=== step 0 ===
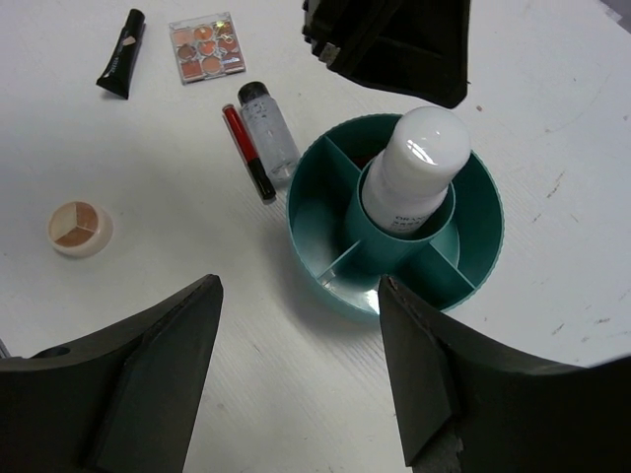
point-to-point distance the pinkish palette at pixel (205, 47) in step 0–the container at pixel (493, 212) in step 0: 32.5 centimeters
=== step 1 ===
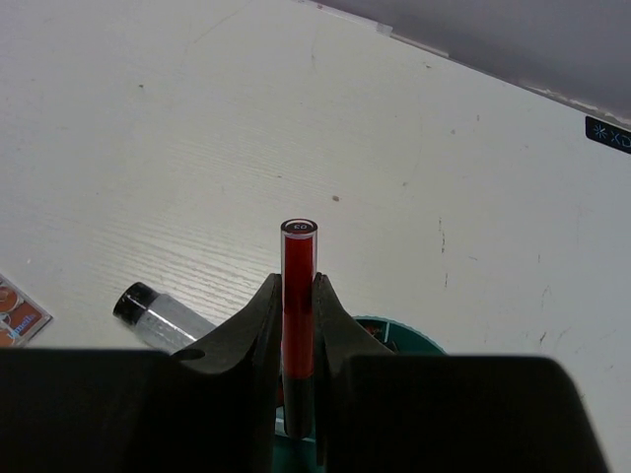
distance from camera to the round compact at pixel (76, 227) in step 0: 32.5 centimeters
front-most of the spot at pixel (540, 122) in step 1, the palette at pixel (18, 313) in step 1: The palette at pixel (18, 313) in step 1
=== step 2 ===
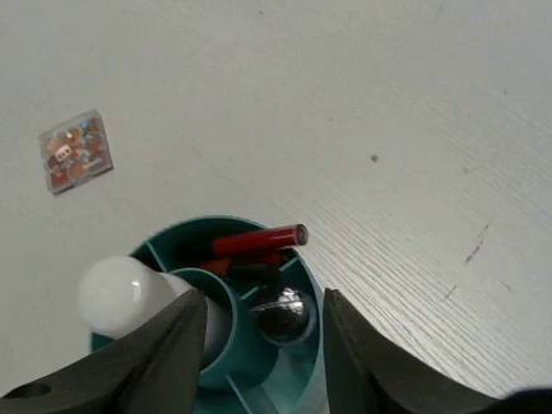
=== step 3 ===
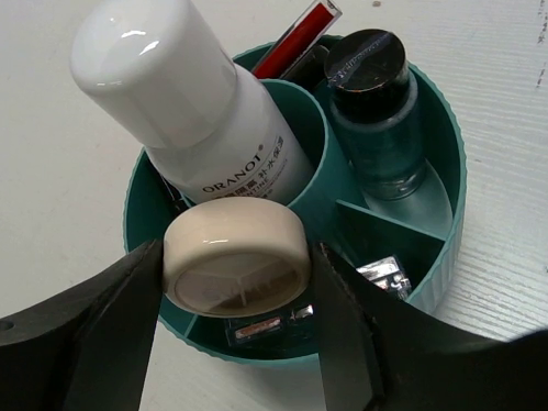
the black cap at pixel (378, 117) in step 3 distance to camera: 16.0 centimeters
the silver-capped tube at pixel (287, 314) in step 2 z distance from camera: 26.3 centimeters
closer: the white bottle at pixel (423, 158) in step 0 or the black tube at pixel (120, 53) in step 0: The white bottle
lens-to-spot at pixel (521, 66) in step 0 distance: 41.8 centimeters
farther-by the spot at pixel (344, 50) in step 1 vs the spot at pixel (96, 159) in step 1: 9.2 centimeters
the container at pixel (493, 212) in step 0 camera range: 27.3 centimeters
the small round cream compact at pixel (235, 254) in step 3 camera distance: 12.8 centimeters
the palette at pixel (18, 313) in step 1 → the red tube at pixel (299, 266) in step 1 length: 25.5 centimeters
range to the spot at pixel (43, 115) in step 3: 41.8 centimeters
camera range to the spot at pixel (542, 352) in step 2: 32.7 centimeters
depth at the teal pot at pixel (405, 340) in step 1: 23.9 centimeters
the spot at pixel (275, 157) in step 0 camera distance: 34.0 centimeters
